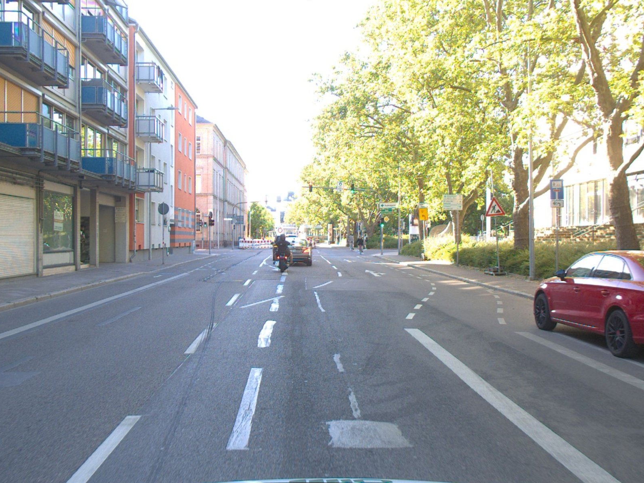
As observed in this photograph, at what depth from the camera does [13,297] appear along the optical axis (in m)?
16.1

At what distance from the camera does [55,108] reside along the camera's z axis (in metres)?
23.9

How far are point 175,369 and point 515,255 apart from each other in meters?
20.9

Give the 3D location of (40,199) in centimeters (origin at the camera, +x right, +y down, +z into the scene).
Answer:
(-976, -137, 2231)

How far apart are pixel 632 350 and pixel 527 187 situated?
19071 millimetres

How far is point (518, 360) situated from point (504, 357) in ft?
0.72

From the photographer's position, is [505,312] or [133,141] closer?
[505,312]

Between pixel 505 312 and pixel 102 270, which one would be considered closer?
pixel 505 312

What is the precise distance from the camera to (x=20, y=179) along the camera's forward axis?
68.0 feet

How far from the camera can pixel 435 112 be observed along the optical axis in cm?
3240

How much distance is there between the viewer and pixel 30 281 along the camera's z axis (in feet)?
69.0

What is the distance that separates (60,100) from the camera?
969 inches

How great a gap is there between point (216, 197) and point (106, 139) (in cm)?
4655

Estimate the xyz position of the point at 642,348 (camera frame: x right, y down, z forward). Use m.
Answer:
(4.37, 1.39, 8.98)

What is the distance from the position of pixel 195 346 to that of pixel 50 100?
17153 millimetres

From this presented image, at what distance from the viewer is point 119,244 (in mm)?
34171

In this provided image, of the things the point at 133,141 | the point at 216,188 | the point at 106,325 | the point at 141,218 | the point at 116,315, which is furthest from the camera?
the point at 216,188

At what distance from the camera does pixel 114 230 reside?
113 ft

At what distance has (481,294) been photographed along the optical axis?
18.3 metres

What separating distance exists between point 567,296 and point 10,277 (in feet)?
54.4

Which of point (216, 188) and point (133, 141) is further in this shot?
point (216, 188)

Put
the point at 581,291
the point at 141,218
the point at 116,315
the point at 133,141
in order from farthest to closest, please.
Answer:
the point at 141,218 → the point at 133,141 → the point at 116,315 → the point at 581,291

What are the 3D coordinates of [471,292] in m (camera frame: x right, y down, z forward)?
(4.31, 1.41, 18.92)
